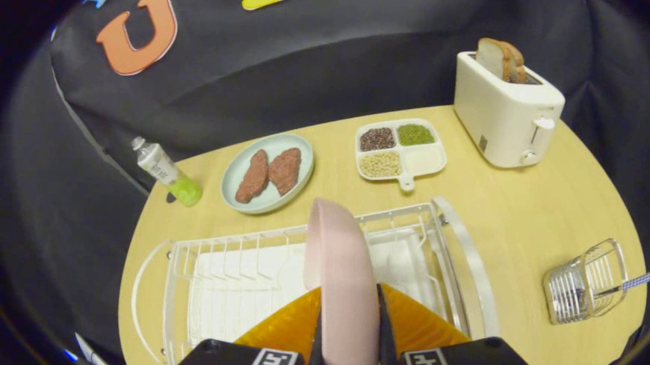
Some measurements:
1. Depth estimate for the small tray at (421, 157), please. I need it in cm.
41.4 cm
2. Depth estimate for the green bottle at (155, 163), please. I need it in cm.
33.4 cm
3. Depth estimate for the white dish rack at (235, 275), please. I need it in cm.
33.8 cm
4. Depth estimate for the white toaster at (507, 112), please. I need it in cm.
26.8 cm
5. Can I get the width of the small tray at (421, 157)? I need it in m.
0.167 m
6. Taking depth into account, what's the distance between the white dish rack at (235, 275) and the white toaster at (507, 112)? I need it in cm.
50.2 cm
